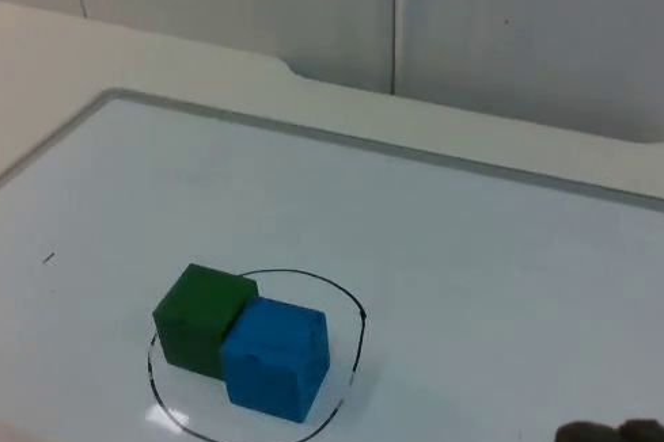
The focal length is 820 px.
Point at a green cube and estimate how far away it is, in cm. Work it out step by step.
Location: (204, 312)
Edge pixels: (179, 366), (219, 271)
Apparent span = √((219 − 179)² + (366 − 271)²) = 103 px
True span ≈ 6.6 cm
Distance = focal length × true span ÷ apparent span = 820 × 6.6 ÷ 103 = 52.5 cm
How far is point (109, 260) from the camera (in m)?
0.63
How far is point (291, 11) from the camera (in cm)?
82.7
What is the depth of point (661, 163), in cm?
67.9
